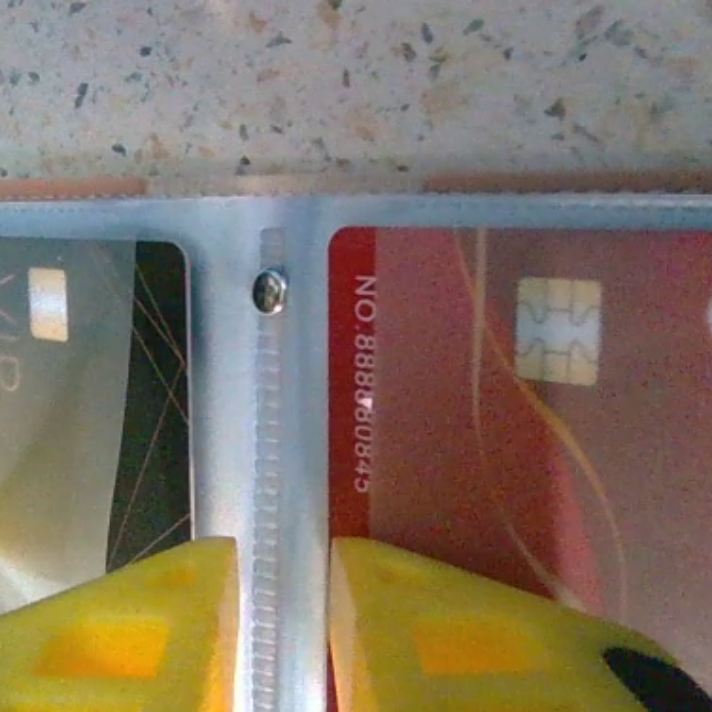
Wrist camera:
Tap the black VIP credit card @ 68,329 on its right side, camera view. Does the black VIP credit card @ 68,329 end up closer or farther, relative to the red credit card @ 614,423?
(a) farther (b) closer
a
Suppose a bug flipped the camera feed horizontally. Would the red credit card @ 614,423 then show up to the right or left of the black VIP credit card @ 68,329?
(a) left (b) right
a
